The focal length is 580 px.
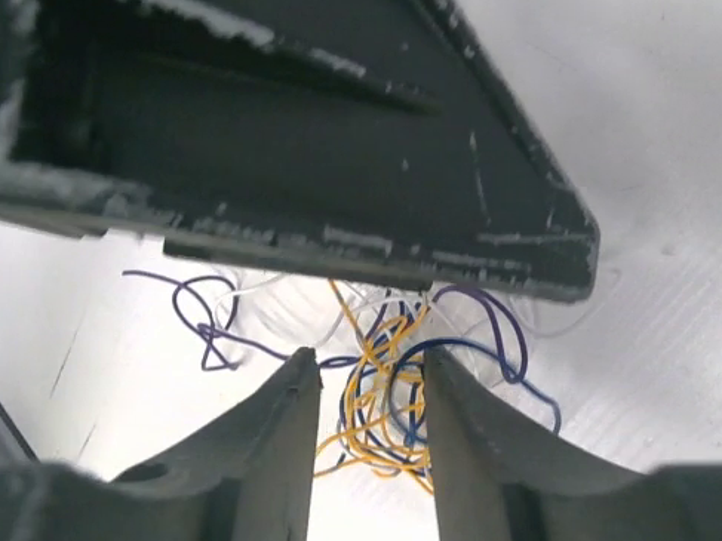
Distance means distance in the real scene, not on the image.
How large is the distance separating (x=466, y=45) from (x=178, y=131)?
4.1cm

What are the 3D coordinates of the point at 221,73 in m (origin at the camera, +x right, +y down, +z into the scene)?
(-0.017, -0.025, 0.074)

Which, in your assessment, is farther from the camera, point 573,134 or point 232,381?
point 232,381

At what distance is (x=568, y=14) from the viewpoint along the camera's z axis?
0.19 m

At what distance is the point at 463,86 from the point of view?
0.08 meters

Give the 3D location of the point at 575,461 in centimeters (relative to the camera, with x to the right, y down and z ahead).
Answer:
(2.9, 2.6, 7.5)

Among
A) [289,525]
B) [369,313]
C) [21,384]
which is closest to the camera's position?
[289,525]

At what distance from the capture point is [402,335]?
0.22 meters

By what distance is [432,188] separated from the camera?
0.08 meters

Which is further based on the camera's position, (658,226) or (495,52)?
(495,52)

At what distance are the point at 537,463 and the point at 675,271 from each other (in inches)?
4.94

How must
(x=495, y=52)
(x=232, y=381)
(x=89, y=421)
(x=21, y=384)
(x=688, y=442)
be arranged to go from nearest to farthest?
(x=688, y=442) → (x=495, y=52) → (x=232, y=381) → (x=89, y=421) → (x=21, y=384)

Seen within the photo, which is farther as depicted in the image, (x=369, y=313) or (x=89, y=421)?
(x=89, y=421)

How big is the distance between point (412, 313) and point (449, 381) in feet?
0.34

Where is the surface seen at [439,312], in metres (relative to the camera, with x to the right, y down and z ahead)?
(0.029, 0.016, 0.214)

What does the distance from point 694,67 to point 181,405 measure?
256 millimetres

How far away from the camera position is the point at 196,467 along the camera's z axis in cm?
7.4

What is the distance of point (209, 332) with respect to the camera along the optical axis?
0.28 m

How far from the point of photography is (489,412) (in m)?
0.10

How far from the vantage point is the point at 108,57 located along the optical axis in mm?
69

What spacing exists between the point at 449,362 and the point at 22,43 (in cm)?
9.9

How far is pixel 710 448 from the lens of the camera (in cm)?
16.9

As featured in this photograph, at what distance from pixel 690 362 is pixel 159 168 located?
16.6cm
